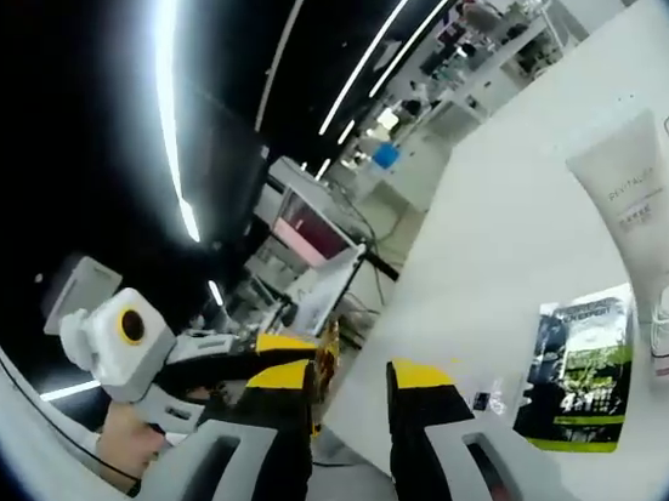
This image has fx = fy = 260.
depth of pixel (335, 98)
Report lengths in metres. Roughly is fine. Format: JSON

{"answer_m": 4.4}

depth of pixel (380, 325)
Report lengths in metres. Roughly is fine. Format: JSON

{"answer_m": 0.6}

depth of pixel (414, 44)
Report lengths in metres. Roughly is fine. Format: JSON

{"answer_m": 3.6}

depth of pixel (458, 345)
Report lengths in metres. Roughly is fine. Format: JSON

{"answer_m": 0.3}

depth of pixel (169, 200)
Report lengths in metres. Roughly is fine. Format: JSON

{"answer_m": 2.6}

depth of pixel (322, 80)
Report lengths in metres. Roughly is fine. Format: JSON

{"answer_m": 3.7}

